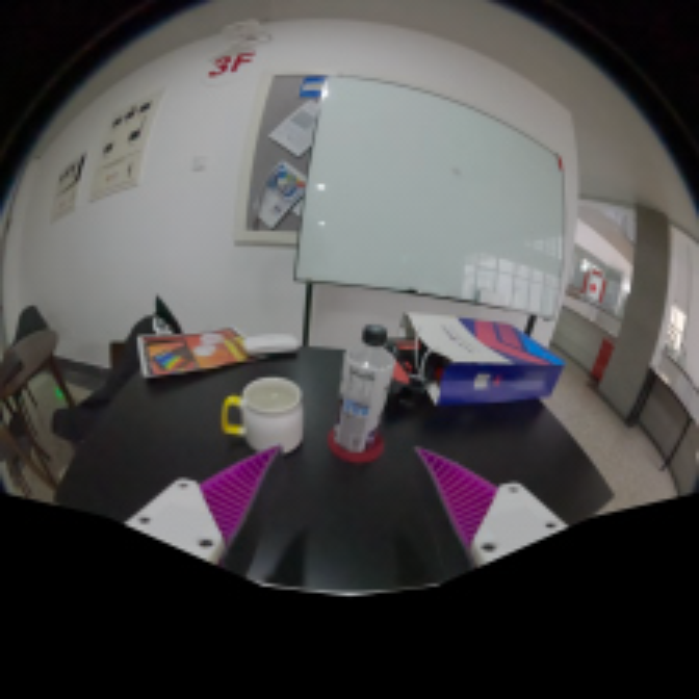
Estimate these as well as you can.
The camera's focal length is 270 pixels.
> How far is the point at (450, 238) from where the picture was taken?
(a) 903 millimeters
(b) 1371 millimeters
a
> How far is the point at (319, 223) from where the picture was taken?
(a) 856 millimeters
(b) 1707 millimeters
a
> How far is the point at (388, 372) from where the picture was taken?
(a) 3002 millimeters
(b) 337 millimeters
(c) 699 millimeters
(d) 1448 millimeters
b
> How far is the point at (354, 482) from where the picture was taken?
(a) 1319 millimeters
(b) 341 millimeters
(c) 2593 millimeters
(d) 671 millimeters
b
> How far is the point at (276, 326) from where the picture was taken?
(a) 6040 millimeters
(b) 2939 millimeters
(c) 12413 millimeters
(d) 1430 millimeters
d
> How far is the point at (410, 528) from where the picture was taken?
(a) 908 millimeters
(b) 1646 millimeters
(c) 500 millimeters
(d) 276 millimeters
d
